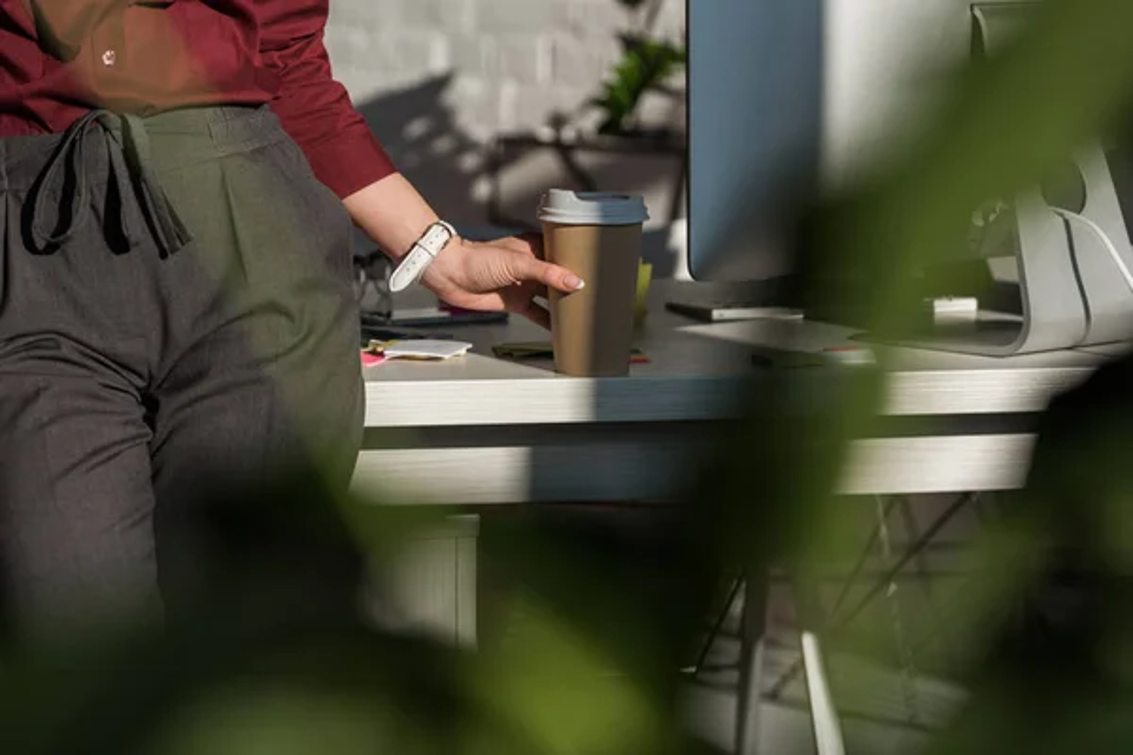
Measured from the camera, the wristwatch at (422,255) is 84 in away.
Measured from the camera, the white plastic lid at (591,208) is 83 in away.
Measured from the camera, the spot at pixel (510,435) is 85 in away.
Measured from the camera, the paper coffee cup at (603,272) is 84 in away.
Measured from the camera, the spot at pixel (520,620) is 38 in away.
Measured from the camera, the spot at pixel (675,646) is 38 in away.
